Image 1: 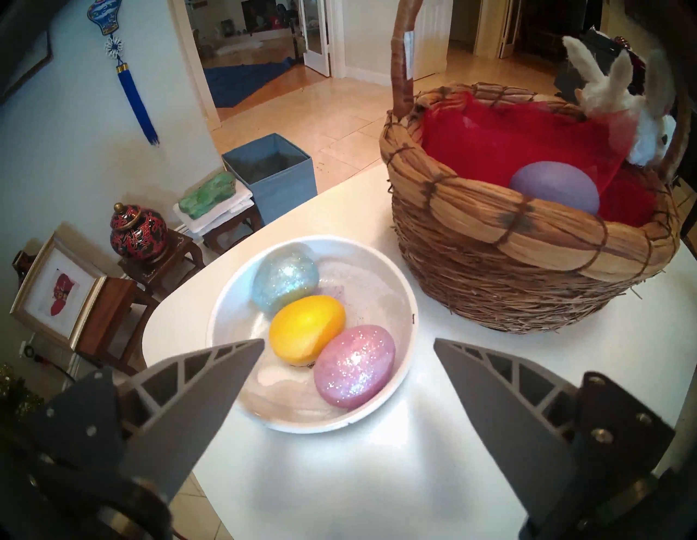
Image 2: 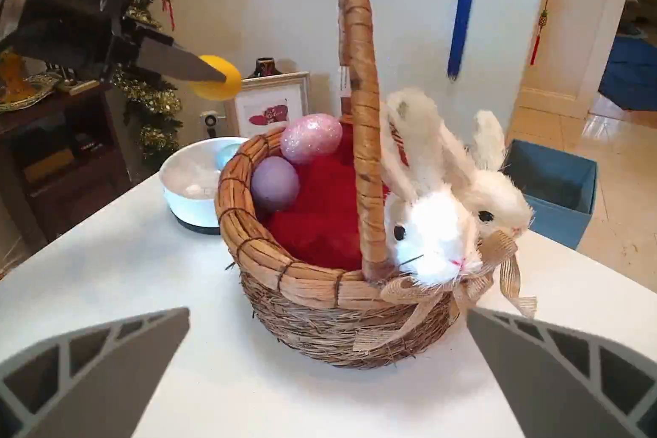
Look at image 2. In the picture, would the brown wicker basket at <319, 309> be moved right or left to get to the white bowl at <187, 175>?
Left.
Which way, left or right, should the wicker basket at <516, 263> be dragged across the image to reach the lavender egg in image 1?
Left.
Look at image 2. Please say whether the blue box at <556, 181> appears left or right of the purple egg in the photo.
Right.
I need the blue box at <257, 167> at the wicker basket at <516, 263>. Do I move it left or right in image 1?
Right.
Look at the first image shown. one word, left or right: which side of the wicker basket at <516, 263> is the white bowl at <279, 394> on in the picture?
Left.
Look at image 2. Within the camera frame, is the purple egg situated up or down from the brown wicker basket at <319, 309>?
Up.
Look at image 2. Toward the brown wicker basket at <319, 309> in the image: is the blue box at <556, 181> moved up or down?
Down.
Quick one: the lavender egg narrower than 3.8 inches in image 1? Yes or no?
Yes.
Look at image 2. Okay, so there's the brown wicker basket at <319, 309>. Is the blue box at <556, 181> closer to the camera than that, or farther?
Farther.
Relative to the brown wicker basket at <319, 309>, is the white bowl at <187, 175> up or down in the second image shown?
Up.
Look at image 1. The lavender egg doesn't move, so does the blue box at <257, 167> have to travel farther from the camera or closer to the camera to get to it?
Closer.
